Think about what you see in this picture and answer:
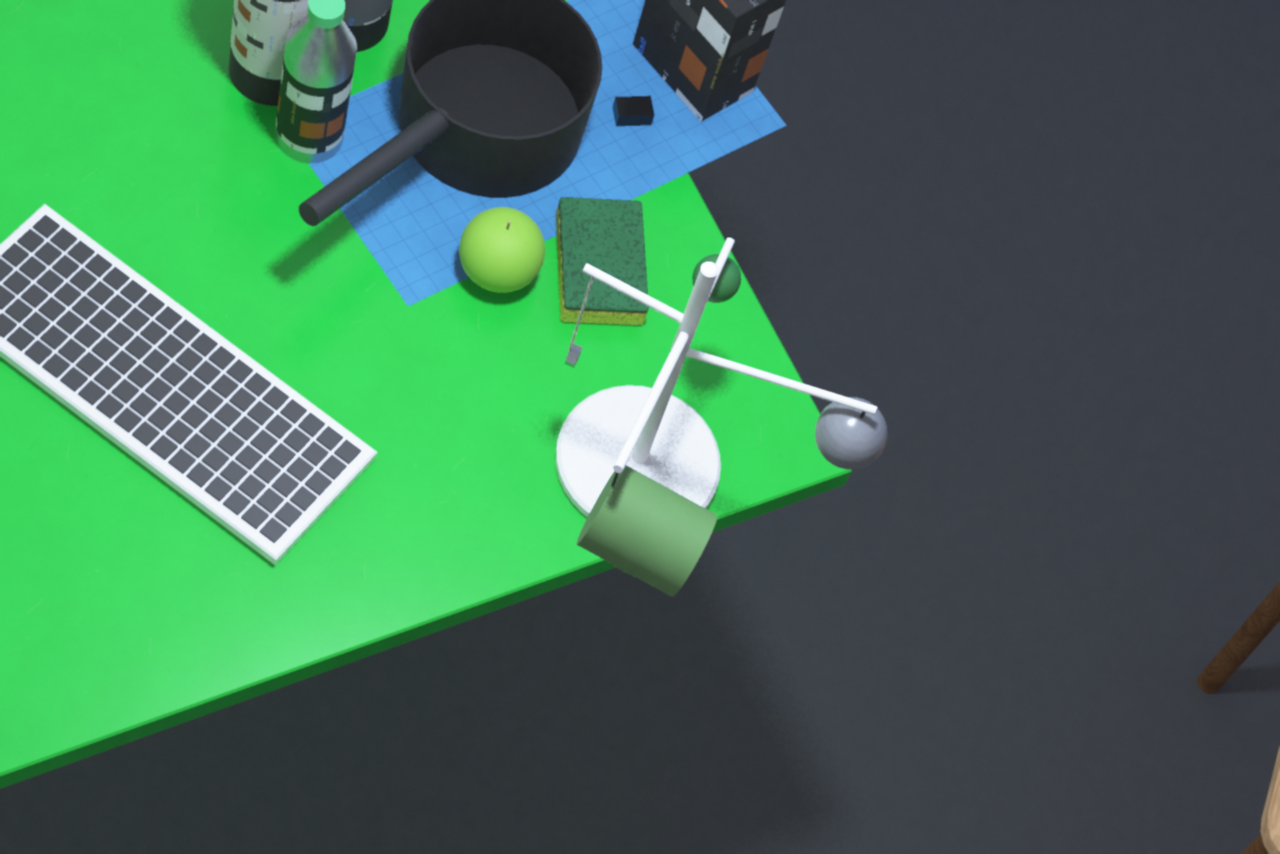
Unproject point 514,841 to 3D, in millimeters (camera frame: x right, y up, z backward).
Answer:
(-133, -438, -3014)

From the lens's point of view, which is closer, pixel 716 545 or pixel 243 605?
pixel 243 605

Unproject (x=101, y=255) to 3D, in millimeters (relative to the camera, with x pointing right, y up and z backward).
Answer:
(-450, 143, -2384)

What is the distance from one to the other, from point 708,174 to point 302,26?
1174 millimetres

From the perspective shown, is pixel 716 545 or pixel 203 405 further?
pixel 716 545

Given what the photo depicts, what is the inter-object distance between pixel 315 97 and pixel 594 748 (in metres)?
0.954

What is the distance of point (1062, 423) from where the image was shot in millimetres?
3388

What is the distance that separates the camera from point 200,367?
2.346 m

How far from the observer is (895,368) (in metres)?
3.383

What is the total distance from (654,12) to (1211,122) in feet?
4.323

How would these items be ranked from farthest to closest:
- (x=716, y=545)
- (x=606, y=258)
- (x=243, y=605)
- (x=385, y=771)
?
1. (x=716, y=545)
2. (x=385, y=771)
3. (x=606, y=258)
4. (x=243, y=605)

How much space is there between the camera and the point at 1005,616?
10.657ft

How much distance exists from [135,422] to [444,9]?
0.471 metres

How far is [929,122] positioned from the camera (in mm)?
3568

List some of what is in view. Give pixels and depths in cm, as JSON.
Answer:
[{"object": "block", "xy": [633, 111], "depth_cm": 254.7}, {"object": "bottle", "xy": [316, 83], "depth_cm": 237.7}]

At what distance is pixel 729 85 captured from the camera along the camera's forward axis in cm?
255.0

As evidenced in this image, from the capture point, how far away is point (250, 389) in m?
2.345

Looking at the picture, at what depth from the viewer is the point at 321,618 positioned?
7.466 ft
